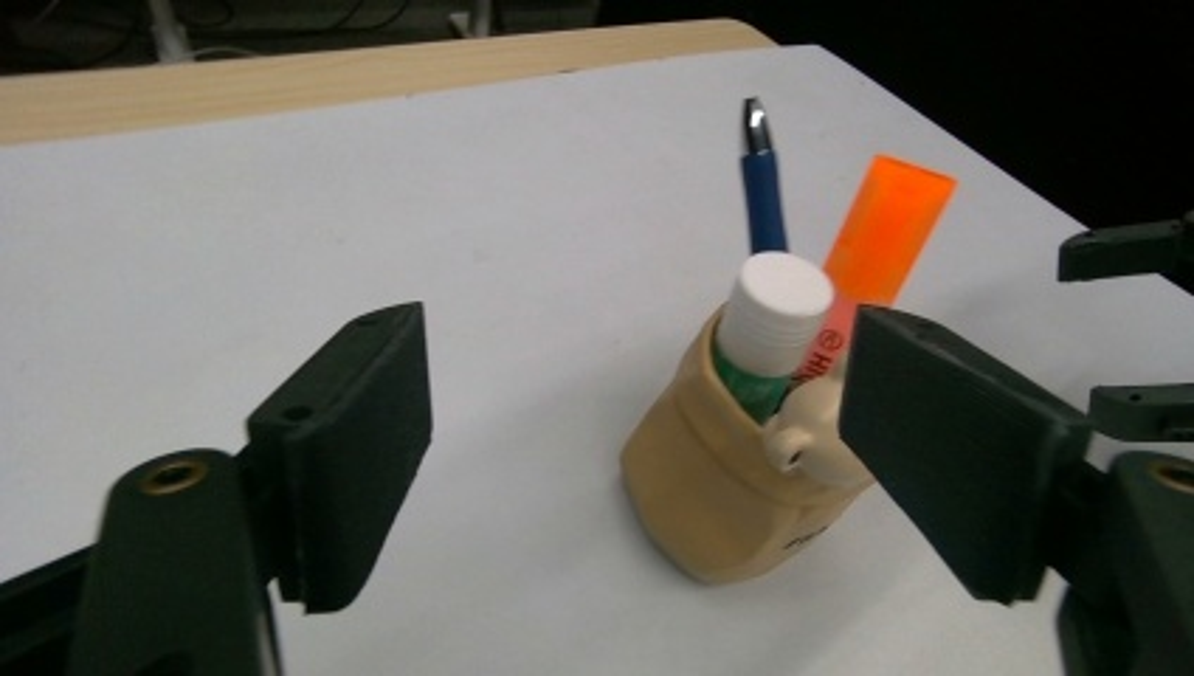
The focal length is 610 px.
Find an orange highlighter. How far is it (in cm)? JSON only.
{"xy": [905, 190], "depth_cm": 17.2}
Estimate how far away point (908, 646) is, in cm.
21.4
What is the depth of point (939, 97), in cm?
76.5
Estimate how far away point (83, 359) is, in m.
0.218
